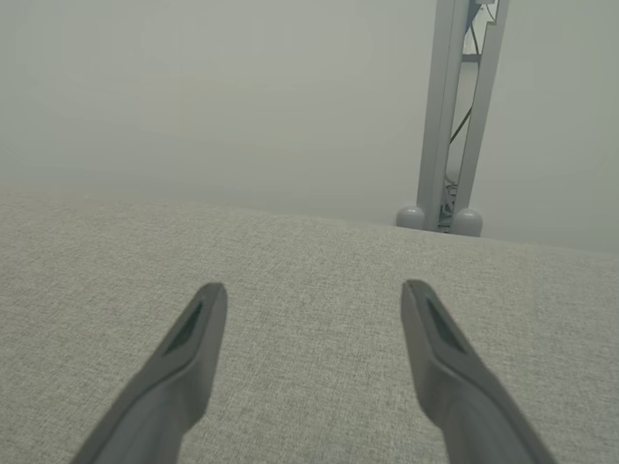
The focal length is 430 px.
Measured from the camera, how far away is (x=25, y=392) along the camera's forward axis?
19.0cm

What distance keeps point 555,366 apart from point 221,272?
18.8cm

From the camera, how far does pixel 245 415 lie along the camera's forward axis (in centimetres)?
17.7

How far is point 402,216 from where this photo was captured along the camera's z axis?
62.2 centimetres

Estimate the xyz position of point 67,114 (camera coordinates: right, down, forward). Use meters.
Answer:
(-0.377, -0.182, 0.681)

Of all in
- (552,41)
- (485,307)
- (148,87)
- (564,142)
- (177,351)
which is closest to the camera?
(177,351)

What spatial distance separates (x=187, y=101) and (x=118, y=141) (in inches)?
5.84

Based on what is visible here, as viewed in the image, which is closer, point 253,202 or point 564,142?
point 564,142

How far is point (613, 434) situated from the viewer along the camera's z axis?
166 millimetres

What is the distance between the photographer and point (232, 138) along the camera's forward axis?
630 millimetres

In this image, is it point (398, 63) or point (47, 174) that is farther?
point (47, 174)

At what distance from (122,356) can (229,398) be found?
62 millimetres

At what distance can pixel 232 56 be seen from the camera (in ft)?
1.867

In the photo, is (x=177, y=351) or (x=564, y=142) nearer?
(x=177, y=351)

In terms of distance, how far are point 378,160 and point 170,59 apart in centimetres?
31.0

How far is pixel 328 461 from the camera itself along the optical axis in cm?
15.8

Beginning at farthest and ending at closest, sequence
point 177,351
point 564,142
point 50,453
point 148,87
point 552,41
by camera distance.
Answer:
point 148,87 > point 564,142 > point 552,41 > point 50,453 > point 177,351

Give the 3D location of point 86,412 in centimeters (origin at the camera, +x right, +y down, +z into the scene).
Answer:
(-9.6, 7.7, 18.0)

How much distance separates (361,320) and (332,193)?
420 mm

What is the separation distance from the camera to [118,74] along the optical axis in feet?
2.043

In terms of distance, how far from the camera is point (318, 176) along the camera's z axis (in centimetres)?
62.5

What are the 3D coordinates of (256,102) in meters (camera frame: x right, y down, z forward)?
(-0.072, -0.173, 0.592)

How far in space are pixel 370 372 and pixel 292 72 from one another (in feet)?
1.490
